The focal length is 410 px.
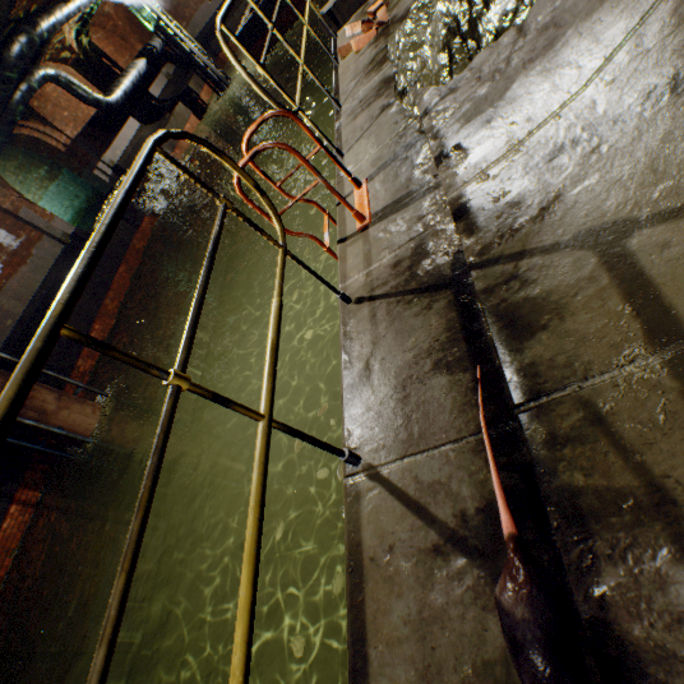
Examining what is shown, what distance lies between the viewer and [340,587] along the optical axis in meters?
3.02

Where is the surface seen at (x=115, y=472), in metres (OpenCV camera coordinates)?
(-5.83, 3.35, 10.51)

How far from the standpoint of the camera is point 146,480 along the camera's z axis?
1.11m

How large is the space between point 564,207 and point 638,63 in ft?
1.91

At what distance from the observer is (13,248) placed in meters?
12.9

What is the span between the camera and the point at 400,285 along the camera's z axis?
7.40 ft

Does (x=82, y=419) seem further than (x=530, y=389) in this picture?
Yes

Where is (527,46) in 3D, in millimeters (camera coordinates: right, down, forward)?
(996, -1588, 2177)

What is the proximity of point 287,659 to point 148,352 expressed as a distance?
29.0 ft

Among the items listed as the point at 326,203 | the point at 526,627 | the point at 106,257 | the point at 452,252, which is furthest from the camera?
the point at 326,203

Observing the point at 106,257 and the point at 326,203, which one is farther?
the point at 326,203

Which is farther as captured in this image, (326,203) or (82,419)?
(326,203)

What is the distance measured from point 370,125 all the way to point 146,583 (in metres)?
11.1

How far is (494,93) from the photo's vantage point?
2.25m

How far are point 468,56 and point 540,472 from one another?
8.54ft

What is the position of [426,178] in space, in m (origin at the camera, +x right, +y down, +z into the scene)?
(0.53, -1.04, 2.56)

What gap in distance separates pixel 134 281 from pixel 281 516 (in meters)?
8.80

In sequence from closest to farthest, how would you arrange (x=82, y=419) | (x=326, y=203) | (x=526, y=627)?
1. (x=526, y=627)
2. (x=82, y=419)
3. (x=326, y=203)

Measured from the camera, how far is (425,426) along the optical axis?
172 centimetres

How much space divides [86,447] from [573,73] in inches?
385

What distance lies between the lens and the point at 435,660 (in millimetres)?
1300

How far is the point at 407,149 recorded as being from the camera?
2.88m

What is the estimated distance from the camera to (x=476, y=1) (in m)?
2.47
